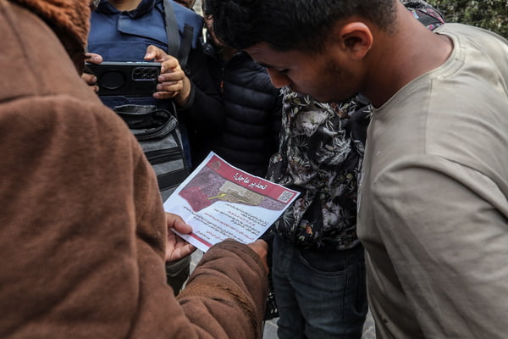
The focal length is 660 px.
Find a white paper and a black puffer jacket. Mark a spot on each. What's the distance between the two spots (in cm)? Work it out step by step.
White paper: pixel (227, 202), depth ≈ 129.0 cm
Black puffer jacket: pixel (242, 114), depth ≈ 158.0 cm
Offset in the image plane ≈ 19.7 cm
Depth offset = 158.0 - 129.0 = 29.0 cm
Distance = √(offset in the image plane² + depth offset²) = √(19.7² + 29.0²) = 35.1 cm
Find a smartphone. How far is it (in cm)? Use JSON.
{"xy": [125, 77], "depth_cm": 143.2}
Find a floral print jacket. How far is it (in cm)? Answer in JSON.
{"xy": [320, 169], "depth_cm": 130.0}
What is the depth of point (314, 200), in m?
1.34
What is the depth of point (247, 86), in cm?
157.0
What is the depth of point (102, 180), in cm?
79.7
